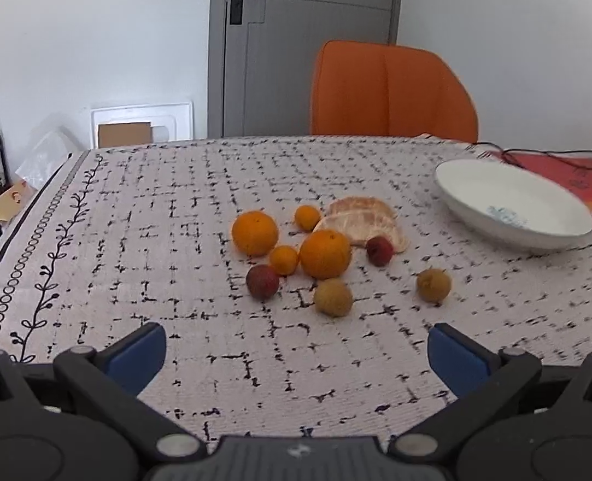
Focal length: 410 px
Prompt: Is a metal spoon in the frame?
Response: Nope

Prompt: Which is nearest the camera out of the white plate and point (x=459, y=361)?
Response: Point (x=459, y=361) is closer.

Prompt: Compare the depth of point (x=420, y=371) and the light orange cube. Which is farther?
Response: This image doesn't seem to have a light orange cube in it.

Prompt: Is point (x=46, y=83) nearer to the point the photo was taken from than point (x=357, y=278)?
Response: Nope

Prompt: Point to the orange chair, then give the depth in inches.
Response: (x=390, y=95), 37.5 inches

